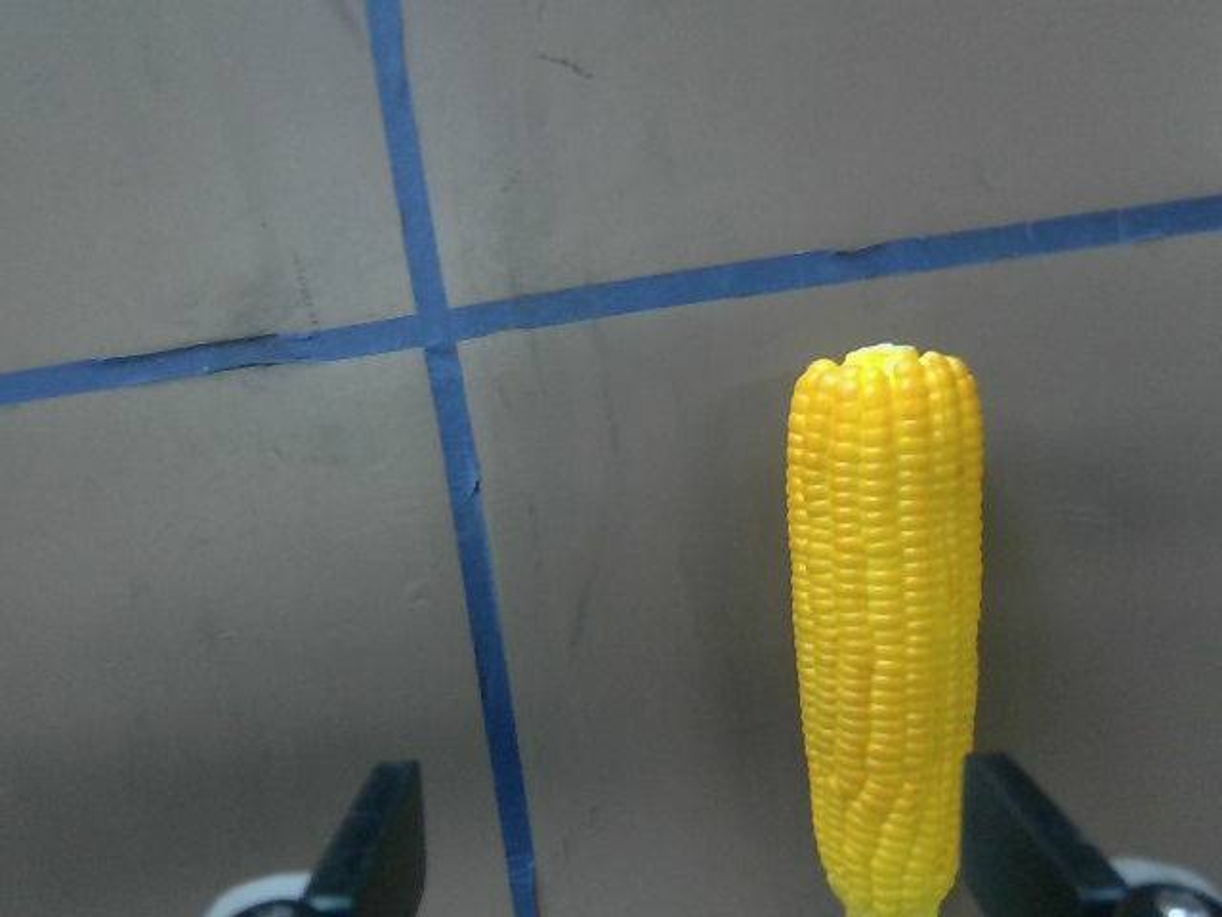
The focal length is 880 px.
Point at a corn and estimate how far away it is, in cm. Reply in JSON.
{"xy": [884, 469], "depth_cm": 22.3}
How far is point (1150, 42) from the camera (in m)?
0.246
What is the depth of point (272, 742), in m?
0.295
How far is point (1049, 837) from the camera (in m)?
0.117
